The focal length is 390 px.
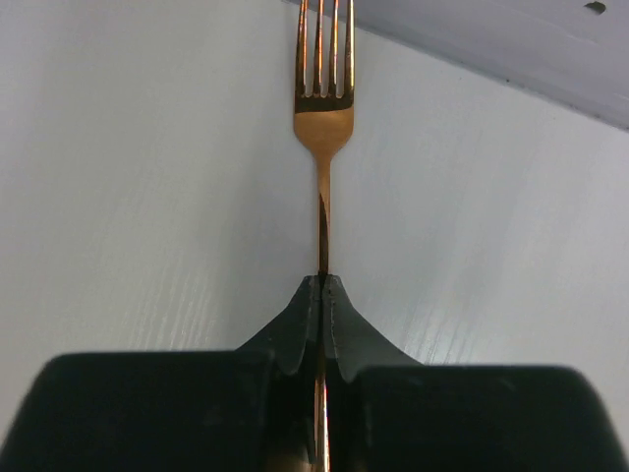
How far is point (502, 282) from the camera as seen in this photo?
0.154 metres

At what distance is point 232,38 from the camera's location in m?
0.147

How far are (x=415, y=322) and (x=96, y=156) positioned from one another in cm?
13.9

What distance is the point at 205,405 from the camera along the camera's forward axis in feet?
0.103

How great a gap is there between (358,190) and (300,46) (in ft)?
0.194

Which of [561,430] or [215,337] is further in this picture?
[215,337]

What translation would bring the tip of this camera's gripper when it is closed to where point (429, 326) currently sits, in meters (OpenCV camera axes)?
(0.043, 0.017, 0.004)

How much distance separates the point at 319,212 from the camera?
0.149 m

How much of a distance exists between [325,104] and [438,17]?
0.051m

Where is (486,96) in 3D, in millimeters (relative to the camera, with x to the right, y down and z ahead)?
(67, -56, 153)

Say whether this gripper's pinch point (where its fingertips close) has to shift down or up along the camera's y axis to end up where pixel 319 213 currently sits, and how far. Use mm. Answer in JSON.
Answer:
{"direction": "up", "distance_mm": 28}

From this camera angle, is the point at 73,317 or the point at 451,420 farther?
the point at 73,317

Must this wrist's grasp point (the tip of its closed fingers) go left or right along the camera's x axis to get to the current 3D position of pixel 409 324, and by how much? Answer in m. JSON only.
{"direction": "right", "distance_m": 0.035}

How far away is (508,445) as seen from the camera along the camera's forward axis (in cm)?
2.9

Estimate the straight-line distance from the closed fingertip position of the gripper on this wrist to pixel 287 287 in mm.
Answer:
13

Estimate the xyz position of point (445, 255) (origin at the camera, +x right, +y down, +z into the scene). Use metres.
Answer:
(0.050, 0.007, 0.153)

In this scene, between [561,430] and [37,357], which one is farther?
[37,357]

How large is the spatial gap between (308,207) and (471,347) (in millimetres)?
86

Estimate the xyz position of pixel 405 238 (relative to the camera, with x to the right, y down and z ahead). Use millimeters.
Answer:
(34, 1, 152)

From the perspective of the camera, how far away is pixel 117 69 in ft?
0.478

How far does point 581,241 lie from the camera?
0.510 feet

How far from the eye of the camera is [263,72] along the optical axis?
0.148m

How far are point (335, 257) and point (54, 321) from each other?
0.364 feet

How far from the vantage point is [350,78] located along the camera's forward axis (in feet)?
0.483

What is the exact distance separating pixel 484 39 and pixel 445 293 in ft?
0.319
